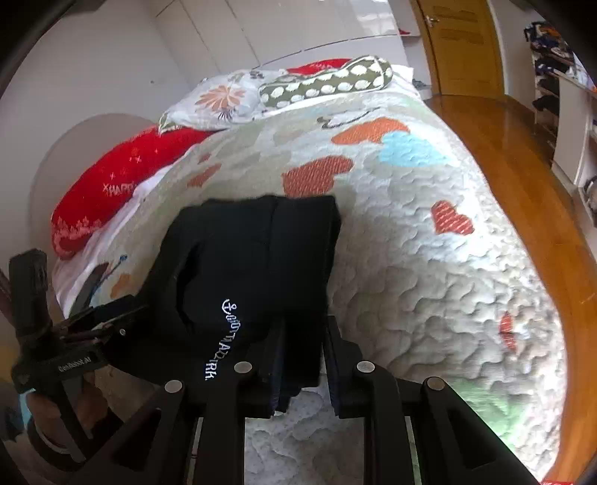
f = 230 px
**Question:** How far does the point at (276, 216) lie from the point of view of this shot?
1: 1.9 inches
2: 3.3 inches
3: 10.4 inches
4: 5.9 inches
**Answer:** 4

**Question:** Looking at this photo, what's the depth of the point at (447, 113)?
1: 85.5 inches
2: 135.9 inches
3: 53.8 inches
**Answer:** 3

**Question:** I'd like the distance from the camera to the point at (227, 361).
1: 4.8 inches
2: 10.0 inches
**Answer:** 1

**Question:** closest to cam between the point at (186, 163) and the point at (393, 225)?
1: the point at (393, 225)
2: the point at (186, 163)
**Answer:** 1

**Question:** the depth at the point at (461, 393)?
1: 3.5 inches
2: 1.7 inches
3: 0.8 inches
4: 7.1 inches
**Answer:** 1

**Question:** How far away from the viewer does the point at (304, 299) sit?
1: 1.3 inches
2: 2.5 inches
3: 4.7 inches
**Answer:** 3

